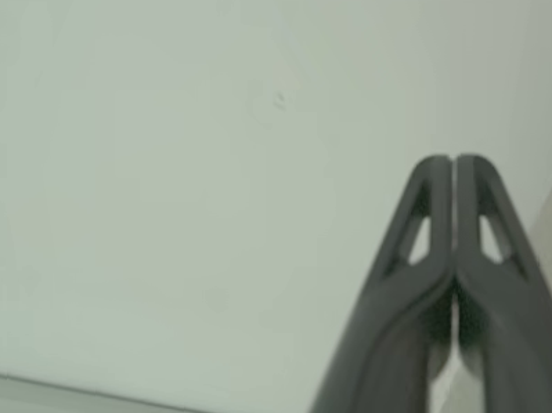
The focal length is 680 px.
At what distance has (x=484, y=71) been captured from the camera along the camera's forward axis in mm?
644

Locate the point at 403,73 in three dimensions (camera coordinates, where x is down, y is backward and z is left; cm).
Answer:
(-13.5, -67.1, -12.6)

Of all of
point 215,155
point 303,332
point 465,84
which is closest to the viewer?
point 465,84

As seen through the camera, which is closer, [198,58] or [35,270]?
[198,58]

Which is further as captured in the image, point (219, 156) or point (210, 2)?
point (219, 156)

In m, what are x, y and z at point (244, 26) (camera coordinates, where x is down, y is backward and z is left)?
(-0.179, -0.685, 0.032)

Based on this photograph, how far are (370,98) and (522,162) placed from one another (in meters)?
0.181

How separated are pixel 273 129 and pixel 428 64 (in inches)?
7.46

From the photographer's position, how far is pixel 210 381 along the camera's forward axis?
1073 mm

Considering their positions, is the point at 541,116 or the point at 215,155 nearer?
the point at 541,116

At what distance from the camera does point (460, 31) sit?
62.3 cm

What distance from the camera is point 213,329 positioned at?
3.257ft

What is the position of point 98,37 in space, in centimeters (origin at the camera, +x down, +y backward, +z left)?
(-17.3, -73.4, 17.6)

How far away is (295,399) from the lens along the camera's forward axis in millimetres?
1065

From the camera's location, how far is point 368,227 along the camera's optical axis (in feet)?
2.662

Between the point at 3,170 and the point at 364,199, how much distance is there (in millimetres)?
422

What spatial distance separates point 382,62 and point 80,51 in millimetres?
312

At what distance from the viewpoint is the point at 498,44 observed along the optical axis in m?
0.622

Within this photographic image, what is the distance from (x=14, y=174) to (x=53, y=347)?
31.1 centimetres

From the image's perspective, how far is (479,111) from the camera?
677 mm

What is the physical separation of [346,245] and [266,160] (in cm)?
15.0

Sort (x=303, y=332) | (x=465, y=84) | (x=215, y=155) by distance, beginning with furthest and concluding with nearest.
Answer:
(x=303, y=332) > (x=215, y=155) > (x=465, y=84)

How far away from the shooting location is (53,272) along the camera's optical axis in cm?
97.8
